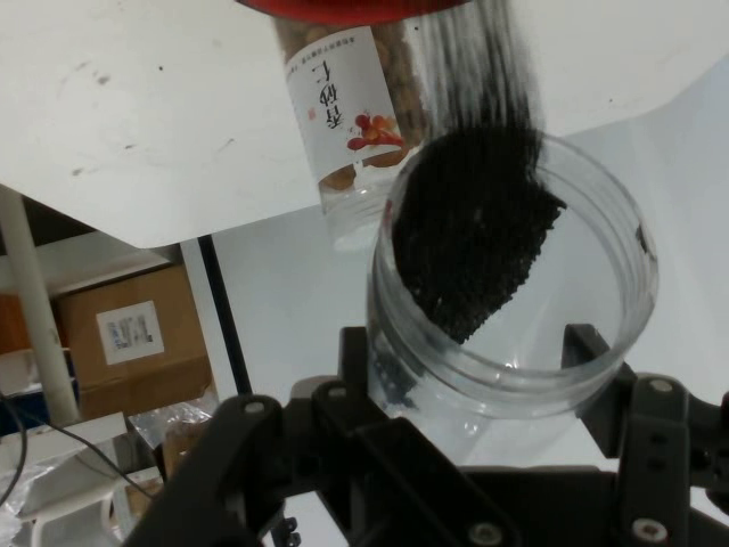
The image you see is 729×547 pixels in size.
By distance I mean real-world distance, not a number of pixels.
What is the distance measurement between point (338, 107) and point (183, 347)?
1.043 metres

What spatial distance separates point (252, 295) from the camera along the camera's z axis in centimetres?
107.3

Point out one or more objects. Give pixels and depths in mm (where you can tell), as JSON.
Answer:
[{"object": "cardboard box", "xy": [125, 331], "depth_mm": 1283}, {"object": "labelled spice jar", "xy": [346, 125], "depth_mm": 307}, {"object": "clear jar", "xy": [591, 286]}]

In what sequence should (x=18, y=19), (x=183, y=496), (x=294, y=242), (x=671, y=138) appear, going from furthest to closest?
1. (x=294, y=242)
2. (x=671, y=138)
3. (x=18, y=19)
4. (x=183, y=496)

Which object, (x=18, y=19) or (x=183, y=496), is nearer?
(x=183, y=496)

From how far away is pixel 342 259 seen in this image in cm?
105.4

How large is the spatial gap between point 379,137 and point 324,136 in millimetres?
27

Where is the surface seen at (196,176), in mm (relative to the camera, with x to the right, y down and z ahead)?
(-135, -77, 552)

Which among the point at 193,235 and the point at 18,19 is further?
the point at 193,235

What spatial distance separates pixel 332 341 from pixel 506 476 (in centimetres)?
94.2

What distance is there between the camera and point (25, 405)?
3.917ft

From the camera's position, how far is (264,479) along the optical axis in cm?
13.5

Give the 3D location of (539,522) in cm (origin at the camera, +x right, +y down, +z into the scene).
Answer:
(2.6, 3.8, 10.4)

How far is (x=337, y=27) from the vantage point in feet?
1.020

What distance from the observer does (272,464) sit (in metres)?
0.136

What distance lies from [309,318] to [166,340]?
0.359 m

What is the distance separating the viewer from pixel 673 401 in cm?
14.3

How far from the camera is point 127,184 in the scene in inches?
20.66
